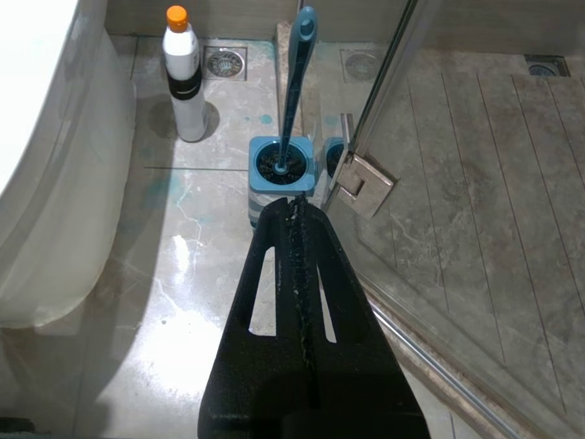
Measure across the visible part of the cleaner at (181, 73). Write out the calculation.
Real size: about 5.8 cm
Opposite edges: (167, 76), (201, 71)
Apparent size = sqrt((201 - 167)^2 + (76 - 71)^2) = 34 px
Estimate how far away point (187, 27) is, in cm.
63.7
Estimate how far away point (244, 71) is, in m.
0.916
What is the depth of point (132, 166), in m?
0.800
